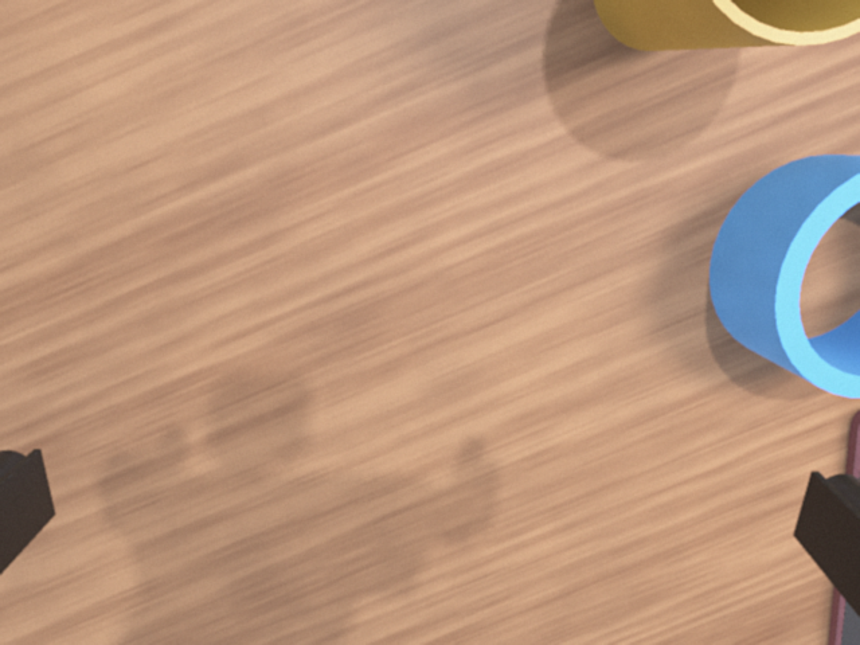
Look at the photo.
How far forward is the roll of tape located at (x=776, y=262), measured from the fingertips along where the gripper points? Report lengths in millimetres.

around 153 millimetres

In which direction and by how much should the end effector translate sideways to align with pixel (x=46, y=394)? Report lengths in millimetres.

169 millimetres left

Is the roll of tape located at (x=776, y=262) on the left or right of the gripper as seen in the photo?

right

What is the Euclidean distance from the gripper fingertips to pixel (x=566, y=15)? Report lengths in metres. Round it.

around 0.22 metres

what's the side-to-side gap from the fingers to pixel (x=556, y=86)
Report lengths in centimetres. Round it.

5 centimetres right

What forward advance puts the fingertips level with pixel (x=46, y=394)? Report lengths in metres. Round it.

around 0.16 metres

